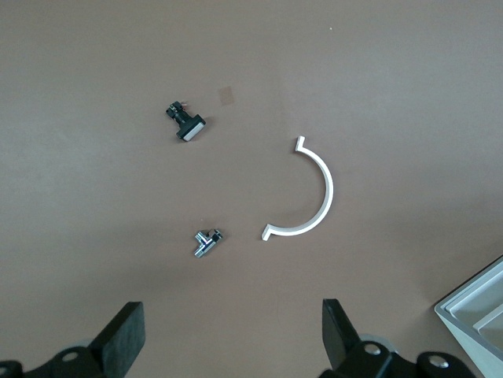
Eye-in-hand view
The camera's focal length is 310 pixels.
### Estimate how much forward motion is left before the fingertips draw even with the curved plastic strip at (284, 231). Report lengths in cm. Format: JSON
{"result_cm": 38.3}

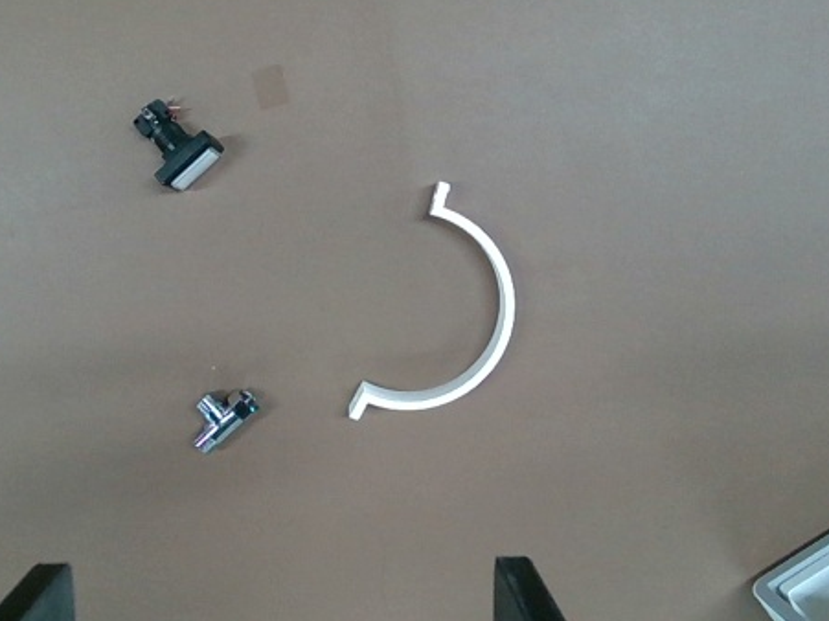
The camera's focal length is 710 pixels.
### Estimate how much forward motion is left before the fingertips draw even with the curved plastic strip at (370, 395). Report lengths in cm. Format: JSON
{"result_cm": 39.0}

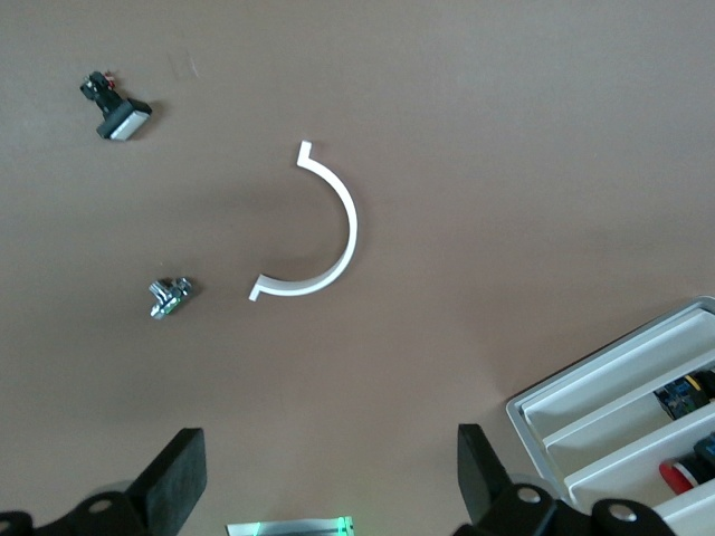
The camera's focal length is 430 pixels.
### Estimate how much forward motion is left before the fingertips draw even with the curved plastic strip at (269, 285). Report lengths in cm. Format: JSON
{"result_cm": 35.1}

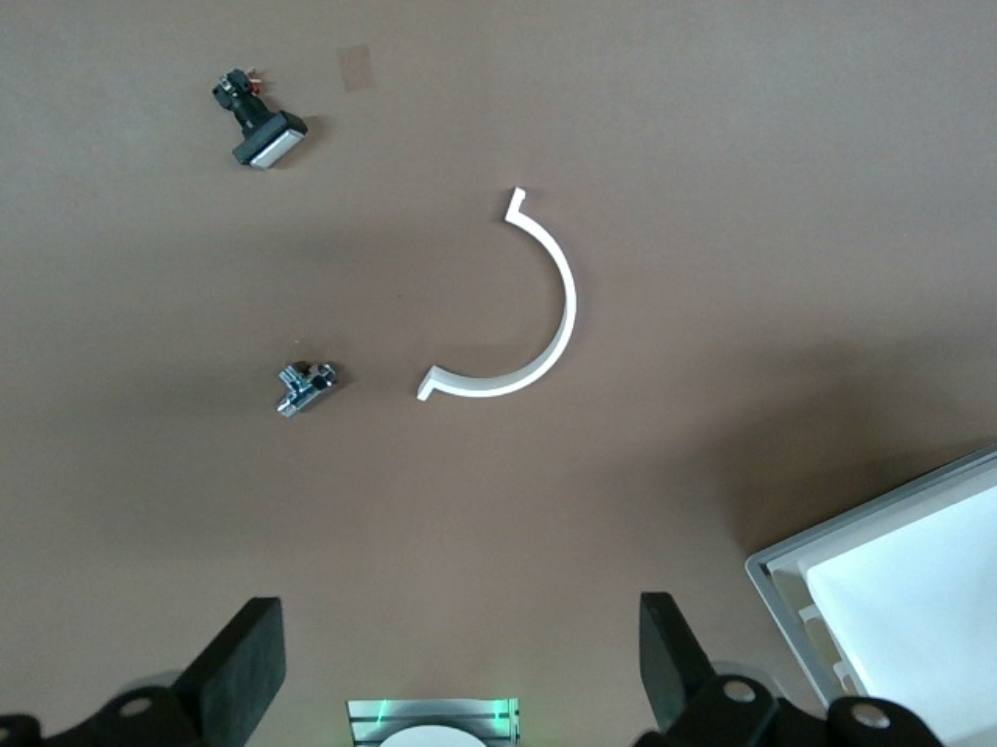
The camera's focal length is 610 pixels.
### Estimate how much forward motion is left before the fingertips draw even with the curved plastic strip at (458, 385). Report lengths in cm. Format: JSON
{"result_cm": 36.3}

